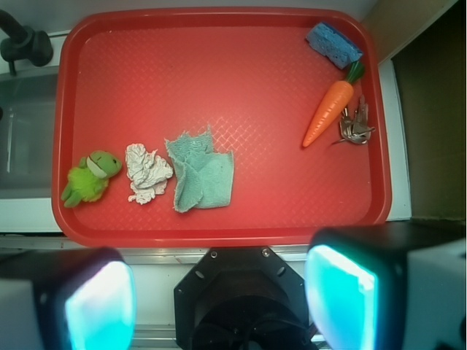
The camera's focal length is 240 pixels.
need width of the carrot
Answer in mm. Use a full sentence. Edge to edge, the carrot spans 27mm.
How much distance separates the camera from the silver keys in mm? Use a full sentence. From the lens, the silver keys are about 298mm away.
How far is the silver keys at (355, 127) away from the carrot at (328, 113) in mm? Use a full sentence. The 3D distance between the silver keys and the carrot comes to 44mm.
At what distance from the camera does the carrot appear in mm? Use a full sentence. Seen from the camera, the carrot lies at a depth of 287mm.
